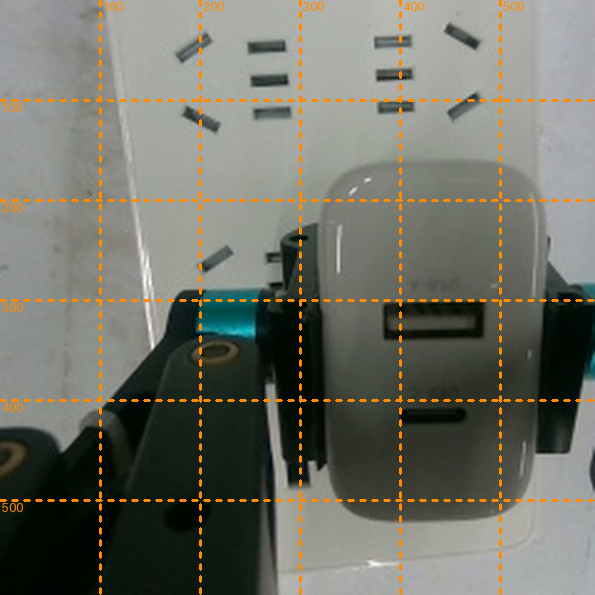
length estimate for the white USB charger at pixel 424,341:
6.1cm.
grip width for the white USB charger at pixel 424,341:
3.5cm.
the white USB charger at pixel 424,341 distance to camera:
8.8cm.
